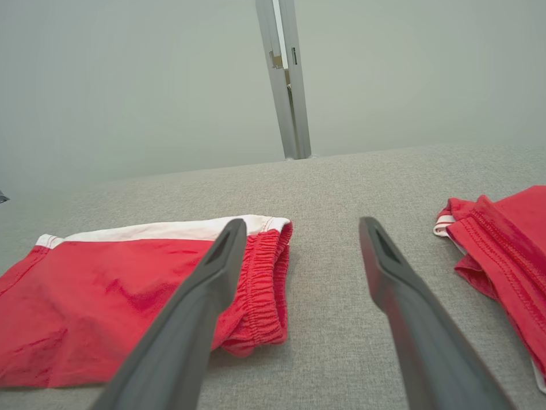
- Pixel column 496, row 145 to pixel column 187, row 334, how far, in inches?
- 19.3 in
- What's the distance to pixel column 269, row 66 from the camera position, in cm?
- 65.1 cm
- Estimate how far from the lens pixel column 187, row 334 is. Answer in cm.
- 6.6 cm
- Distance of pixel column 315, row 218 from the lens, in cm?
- 30.7 cm
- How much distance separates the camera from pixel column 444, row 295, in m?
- 0.205 m
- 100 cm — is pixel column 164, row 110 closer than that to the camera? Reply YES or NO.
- YES
